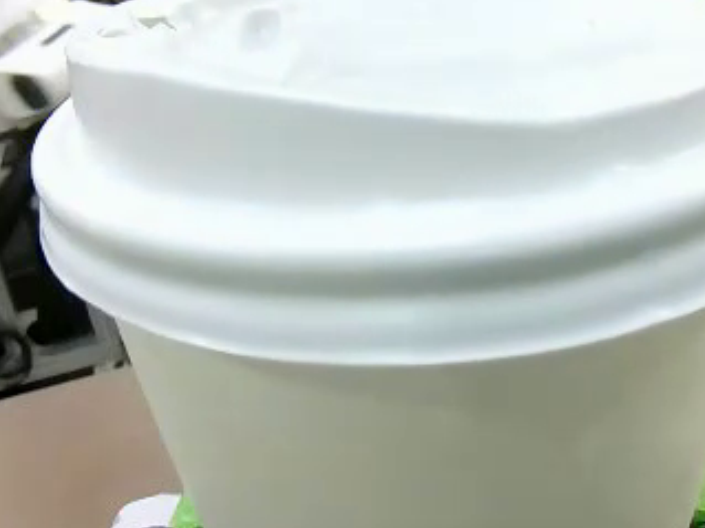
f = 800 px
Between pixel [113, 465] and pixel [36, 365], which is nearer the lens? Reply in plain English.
The nearer one is pixel [113, 465].

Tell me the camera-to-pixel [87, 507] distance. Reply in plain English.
Roughly 75.6 cm from the viewpoint.

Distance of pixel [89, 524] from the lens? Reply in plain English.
Maybe 73.2 cm.

